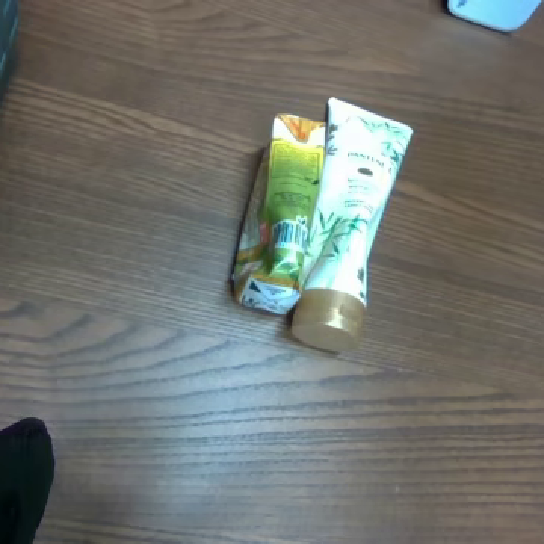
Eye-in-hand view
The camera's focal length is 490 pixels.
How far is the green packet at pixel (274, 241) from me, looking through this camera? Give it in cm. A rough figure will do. roughly 31 centimeters
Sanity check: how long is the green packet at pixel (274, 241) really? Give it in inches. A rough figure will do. roughly 5 inches
